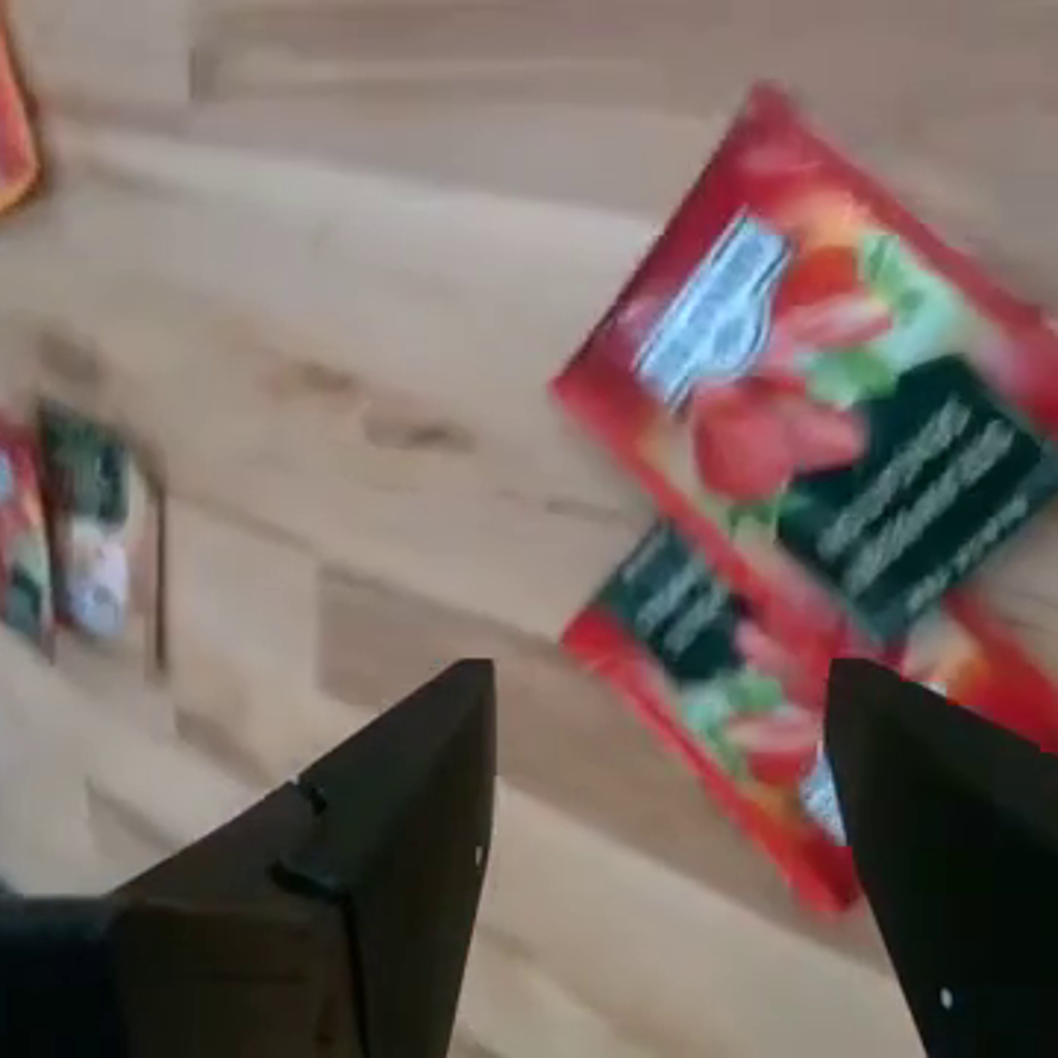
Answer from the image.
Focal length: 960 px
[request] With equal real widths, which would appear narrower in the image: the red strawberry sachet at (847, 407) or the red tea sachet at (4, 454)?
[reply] the red tea sachet
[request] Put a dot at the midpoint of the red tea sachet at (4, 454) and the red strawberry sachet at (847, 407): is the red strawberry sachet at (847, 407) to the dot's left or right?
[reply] right
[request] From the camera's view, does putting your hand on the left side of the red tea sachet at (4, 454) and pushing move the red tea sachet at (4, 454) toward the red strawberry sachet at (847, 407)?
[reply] yes
